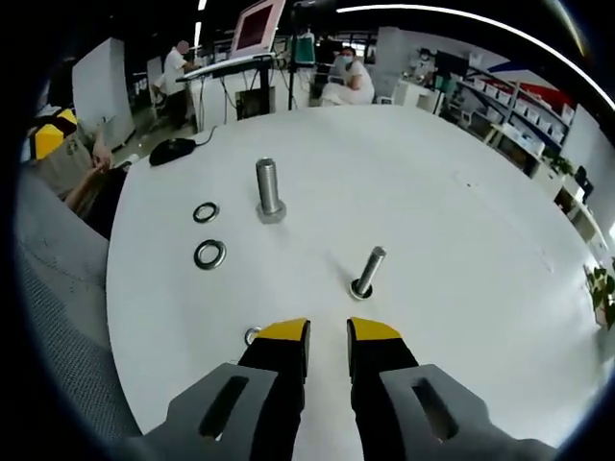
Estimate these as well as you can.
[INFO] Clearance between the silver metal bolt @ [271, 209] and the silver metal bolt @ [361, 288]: 10 centimeters
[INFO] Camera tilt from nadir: 41°
